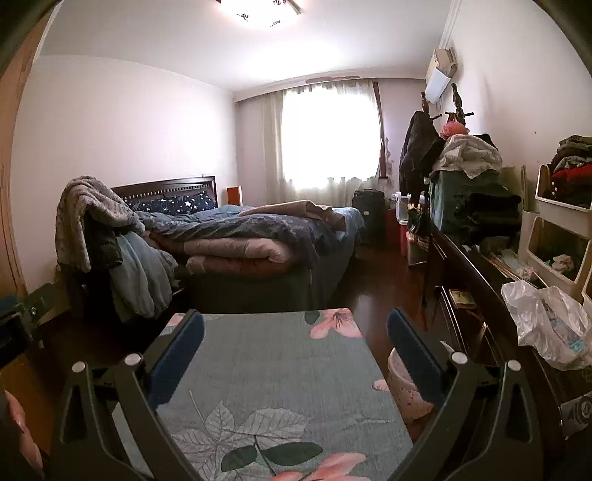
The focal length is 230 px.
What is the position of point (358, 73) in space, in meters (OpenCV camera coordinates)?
(0.892, -2.525, 2.533)

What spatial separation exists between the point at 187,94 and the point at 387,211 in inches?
128.28

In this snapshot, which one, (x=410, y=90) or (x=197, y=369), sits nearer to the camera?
(x=197, y=369)

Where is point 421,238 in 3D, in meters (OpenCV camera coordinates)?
(1.103, -0.064, 1.815)

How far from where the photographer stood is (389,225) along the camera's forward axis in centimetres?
284.9

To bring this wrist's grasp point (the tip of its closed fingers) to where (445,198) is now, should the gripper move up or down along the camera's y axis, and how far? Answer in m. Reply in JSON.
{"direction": "up", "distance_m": 0.283}

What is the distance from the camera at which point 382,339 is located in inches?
48.90

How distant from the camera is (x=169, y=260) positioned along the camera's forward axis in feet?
3.14

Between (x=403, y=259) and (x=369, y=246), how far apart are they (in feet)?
2.06

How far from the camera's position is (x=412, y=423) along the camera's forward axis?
0.48 metres

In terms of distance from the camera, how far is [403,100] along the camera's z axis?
2.54 metres

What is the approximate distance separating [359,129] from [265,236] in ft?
9.15

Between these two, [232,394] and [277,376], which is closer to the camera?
[232,394]

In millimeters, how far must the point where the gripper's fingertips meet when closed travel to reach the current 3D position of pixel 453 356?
88

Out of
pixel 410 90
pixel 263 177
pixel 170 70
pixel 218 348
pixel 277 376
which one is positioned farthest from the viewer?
pixel 263 177

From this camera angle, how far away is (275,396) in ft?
1.22

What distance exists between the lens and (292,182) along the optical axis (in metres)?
3.46

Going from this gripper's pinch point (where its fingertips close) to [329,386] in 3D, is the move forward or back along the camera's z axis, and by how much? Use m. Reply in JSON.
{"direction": "forward", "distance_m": 0.261}

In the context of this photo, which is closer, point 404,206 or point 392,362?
point 392,362

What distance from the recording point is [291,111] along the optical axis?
3.14 meters

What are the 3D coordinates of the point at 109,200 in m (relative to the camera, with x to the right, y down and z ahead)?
(-0.756, -0.182, 0.668)

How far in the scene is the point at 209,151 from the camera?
9.967 ft

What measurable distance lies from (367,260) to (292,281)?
1842 mm

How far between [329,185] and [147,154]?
8.307 ft

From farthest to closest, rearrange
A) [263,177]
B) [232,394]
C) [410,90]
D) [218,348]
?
[263,177] > [410,90] > [218,348] > [232,394]

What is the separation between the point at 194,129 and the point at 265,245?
2.79 meters

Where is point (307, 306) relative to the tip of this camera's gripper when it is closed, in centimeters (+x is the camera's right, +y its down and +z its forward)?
(4.3, 23.8, 86.8)
